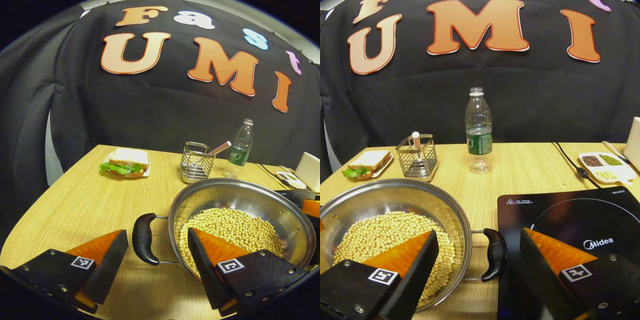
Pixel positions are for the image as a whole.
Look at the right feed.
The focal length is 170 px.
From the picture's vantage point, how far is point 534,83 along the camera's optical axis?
55.8cm

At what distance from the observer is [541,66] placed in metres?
0.519

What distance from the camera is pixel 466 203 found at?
340mm

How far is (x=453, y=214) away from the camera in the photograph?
0.216 m

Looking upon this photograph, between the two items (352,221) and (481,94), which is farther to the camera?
(481,94)

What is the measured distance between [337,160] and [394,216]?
658mm

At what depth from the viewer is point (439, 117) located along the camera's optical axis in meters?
0.640

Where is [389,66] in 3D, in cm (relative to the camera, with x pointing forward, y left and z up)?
(50.2, 35.1, 41.5)

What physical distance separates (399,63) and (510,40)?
42.4 cm

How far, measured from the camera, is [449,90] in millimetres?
582

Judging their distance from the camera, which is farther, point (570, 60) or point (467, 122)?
point (570, 60)

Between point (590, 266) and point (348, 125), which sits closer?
point (590, 266)

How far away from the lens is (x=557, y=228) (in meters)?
0.206

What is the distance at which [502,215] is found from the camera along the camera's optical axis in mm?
240

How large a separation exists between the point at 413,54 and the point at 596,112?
78.3cm

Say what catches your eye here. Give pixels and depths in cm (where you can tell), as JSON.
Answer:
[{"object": "induction cooktop", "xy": [592, 230], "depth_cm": 19.1}, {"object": "water bottle", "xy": [479, 132]}, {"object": "wire basket", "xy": [417, 158]}]

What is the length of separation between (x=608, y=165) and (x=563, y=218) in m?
0.334

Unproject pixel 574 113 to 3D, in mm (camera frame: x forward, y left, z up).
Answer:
(607, -389, 213)
